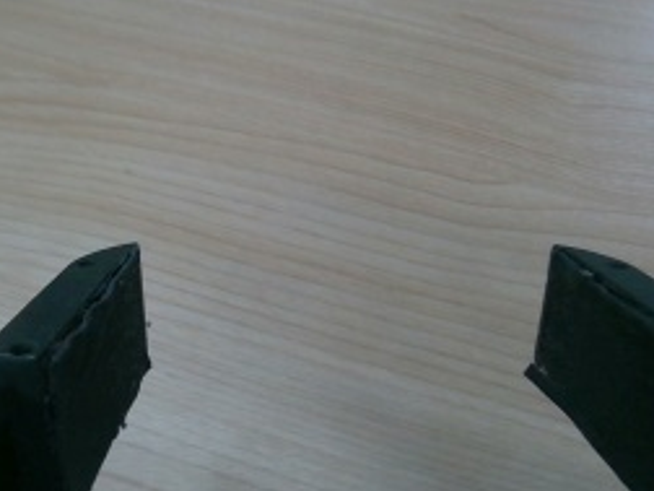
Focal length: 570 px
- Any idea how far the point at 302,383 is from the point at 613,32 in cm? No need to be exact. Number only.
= 20
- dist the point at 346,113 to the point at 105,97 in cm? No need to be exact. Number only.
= 9
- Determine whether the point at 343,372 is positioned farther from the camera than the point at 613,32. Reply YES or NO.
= NO.
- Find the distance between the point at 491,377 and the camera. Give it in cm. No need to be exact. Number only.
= 14
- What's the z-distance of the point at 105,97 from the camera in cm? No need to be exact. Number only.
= 21
